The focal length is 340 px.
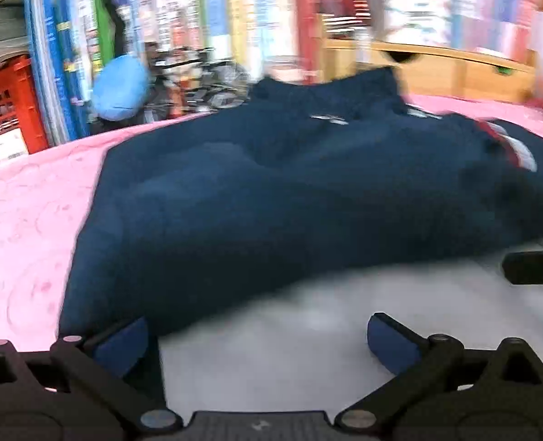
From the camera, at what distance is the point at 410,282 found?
17.0cm

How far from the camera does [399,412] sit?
0.06m

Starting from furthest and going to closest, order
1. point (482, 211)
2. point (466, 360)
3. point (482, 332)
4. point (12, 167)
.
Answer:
point (12, 167) > point (482, 211) > point (482, 332) > point (466, 360)

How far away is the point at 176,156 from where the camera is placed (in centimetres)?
26.2

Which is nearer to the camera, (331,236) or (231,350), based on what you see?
(231,350)

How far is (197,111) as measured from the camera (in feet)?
1.39

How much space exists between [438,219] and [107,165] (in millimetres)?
260

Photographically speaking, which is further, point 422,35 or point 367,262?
point 422,35

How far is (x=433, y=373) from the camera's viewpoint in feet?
0.24

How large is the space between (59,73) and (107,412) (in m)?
0.40

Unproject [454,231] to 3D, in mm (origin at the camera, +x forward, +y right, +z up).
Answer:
(184, 110, -6)

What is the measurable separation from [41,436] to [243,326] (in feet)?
0.37

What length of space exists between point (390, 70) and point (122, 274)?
0.37 meters

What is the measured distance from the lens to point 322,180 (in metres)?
0.20

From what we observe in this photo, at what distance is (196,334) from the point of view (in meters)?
0.15

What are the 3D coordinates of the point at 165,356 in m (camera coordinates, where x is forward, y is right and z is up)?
(0.137, -0.047, -0.060)

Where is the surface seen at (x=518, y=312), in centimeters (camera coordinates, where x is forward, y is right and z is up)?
(14.5, 13.5, -4.8)

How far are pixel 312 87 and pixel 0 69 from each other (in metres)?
0.38

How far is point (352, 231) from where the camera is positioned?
0.593 ft

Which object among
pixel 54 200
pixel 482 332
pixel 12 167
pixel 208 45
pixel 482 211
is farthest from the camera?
pixel 208 45

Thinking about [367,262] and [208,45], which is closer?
[367,262]

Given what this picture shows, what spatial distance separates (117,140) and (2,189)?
0.485 feet

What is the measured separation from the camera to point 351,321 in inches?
5.94
